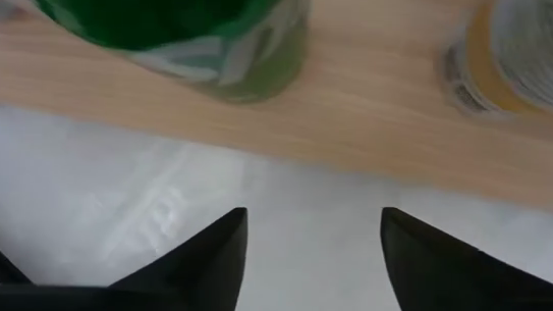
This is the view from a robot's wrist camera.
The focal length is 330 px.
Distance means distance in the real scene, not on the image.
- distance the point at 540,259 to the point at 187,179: 23.2 centimeters.
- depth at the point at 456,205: 20.8 centimeters.
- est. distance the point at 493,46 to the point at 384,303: 16.9 centimeters.
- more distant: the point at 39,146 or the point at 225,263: The point at 39,146.
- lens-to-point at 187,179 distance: 22.3 centimeters.
